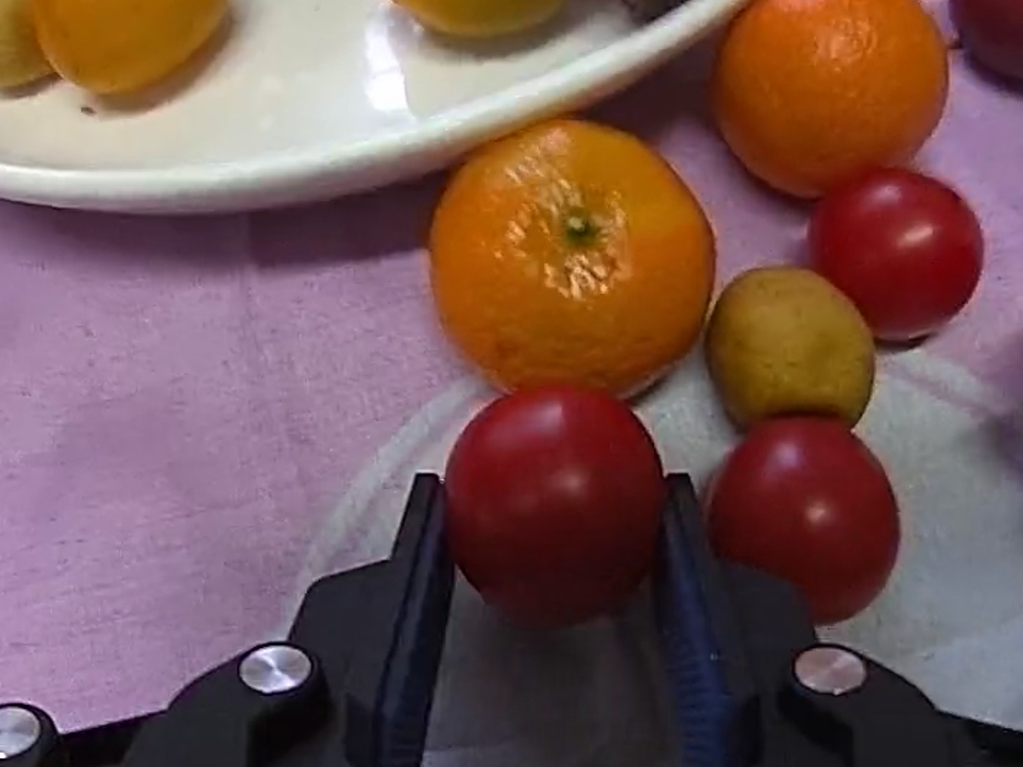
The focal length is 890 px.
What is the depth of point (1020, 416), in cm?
14.3
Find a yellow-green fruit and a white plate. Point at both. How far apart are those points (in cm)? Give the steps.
Yellow-green fruit: pixel (790, 346), depth ≈ 12.6 cm
White plate: pixel (324, 91), depth ≈ 17.4 cm
Offset across the image ≈ 9.4 cm
Depth offset = 17.4 − 12.6 = 4.8 cm
Total distance = √(offset across the image² + depth offset²) = √(9.4² + 4.8²) = 10.6 cm
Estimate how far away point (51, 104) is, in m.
0.17
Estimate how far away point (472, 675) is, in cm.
12.3
